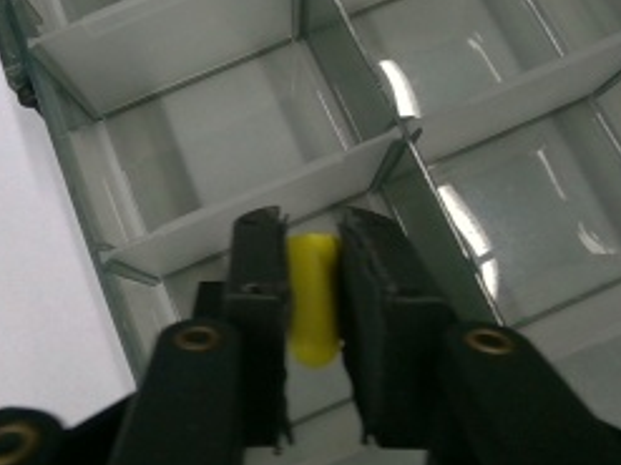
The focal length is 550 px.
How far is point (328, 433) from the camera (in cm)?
11.4
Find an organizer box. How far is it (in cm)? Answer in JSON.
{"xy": [139, 28], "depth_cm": 12.2}
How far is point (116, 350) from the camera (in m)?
0.142
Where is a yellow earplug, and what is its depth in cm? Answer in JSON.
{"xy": [315, 297], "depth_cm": 8.9}
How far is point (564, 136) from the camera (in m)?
0.143
